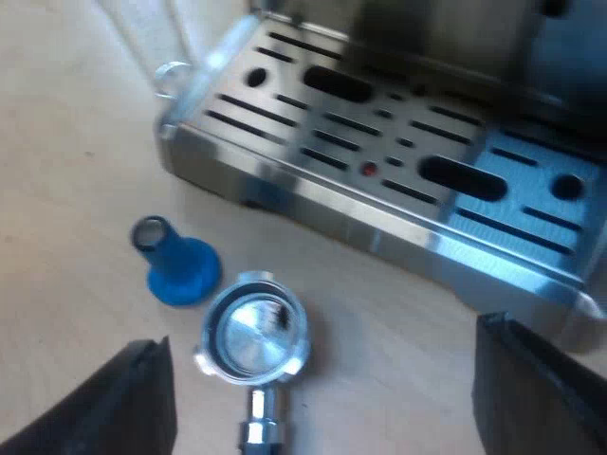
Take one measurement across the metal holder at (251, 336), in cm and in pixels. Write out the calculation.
Real span ≈ 5.7 cm
Edges: (197, 347), (298, 375)
Apparent span = √((298 - 197)² + (375 - 347)²) = 105 px
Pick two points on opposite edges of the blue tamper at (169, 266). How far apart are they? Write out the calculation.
Real span ≈ 4.7 cm
Edges: (153, 295), (187, 237)
Apparent span = √((187 - 153)² + (295 - 237)²) = 67 px
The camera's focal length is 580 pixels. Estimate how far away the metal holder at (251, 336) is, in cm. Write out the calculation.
Depth = focal length · real span / apparent span = 580 · 5.7 / 105 = 31.5 cm
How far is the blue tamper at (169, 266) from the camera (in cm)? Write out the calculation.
Depth = focal length · real span / apparent span = 580 · 4.7 / 67 = 40.7 cm
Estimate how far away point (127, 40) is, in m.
0.44
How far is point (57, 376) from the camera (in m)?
0.40
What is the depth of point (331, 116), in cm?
39.0
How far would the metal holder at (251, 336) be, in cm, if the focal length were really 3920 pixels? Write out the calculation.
Depth = focal length · real span / apparent span = 3920 · 5.7 / 105 = 212.8 cm
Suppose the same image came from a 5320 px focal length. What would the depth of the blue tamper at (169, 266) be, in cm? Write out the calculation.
Depth = focal length · real span / apparent span = 5320 · 4.7 / 67 = 373.2 cm
